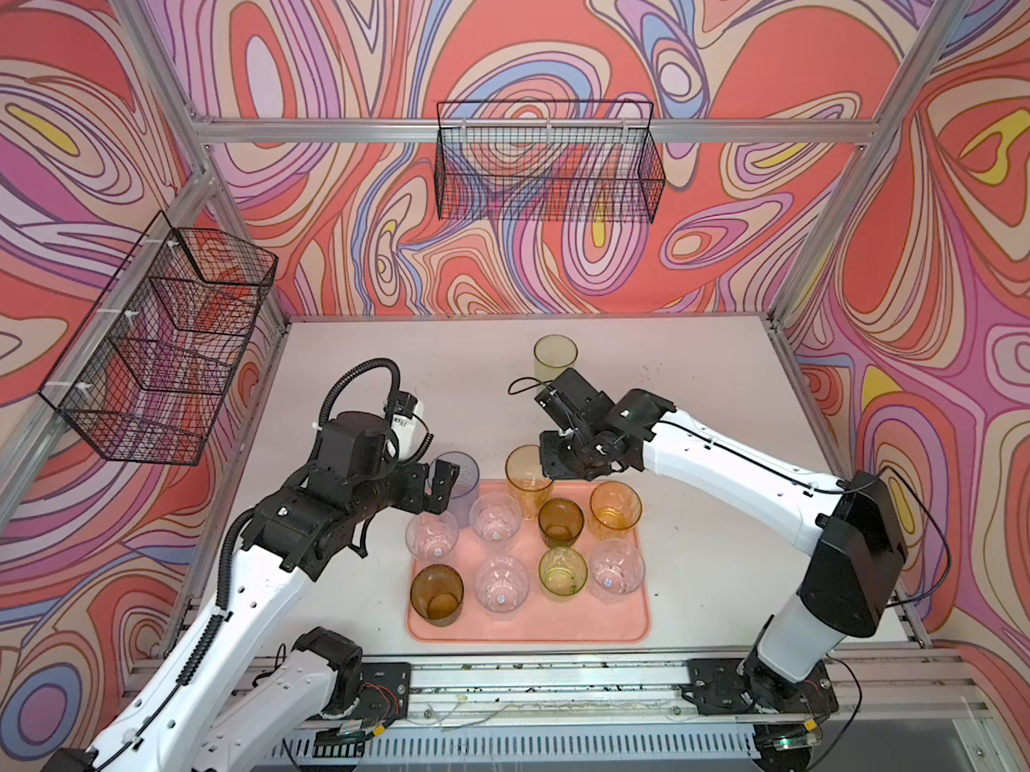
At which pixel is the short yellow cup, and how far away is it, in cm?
(614, 508), 92.1 cm
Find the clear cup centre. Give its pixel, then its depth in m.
(616, 567), 0.854 m
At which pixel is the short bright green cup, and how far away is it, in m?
(563, 571), 0.851 m
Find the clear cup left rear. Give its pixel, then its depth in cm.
(432, 538), 88.4 cm
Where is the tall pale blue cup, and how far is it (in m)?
(460, 506), 0.849 m
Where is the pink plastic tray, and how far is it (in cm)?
(510, 578), 83.1 cm
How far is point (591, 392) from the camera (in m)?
0.642
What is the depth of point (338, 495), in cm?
54.2
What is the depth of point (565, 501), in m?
0.855
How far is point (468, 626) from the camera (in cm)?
81.5
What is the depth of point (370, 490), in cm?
59.0
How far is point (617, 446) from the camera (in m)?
0.571
